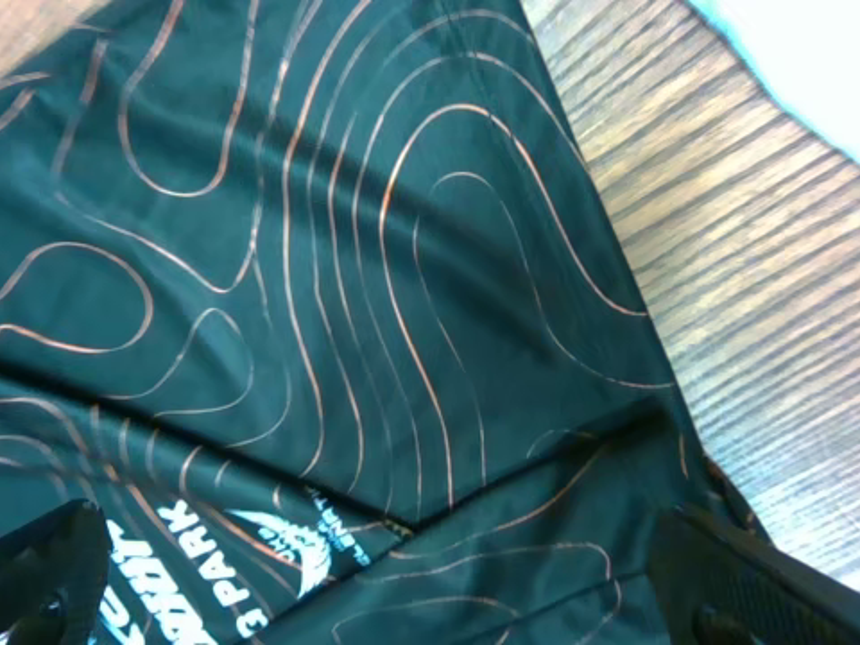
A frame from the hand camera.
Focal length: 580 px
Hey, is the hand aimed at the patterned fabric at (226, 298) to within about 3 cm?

No

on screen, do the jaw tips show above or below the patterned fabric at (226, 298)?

Below

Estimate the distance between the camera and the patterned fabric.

Approx. 19.9 cm

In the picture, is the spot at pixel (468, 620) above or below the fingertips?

Below

